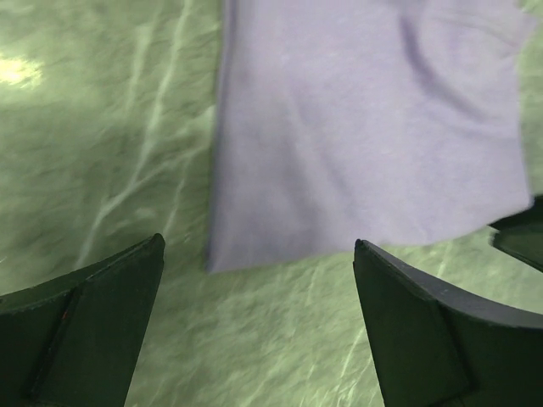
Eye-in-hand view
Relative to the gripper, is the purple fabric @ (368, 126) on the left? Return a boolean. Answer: False
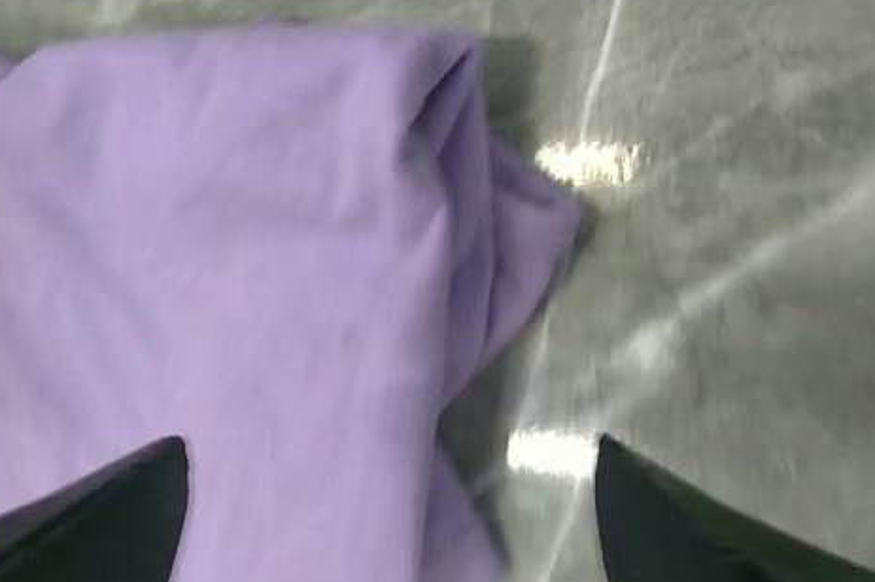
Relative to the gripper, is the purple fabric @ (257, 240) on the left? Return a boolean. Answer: True
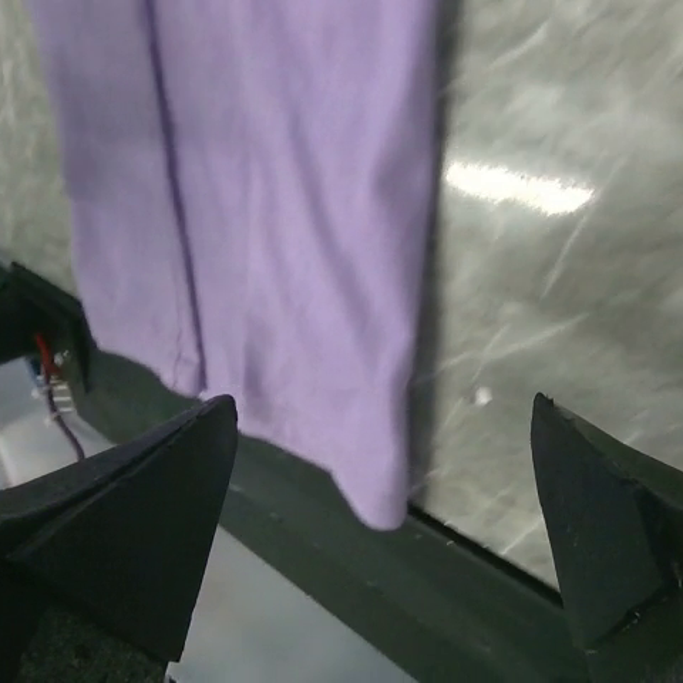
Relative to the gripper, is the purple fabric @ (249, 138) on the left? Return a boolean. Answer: True
